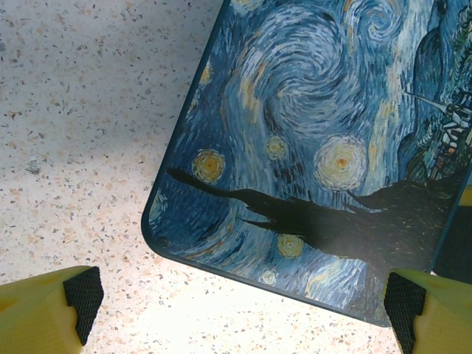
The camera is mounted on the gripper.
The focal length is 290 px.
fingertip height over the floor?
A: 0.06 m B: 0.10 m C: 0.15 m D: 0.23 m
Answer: B
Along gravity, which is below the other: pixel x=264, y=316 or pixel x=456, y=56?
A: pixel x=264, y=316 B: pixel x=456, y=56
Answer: A
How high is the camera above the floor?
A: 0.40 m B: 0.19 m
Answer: B
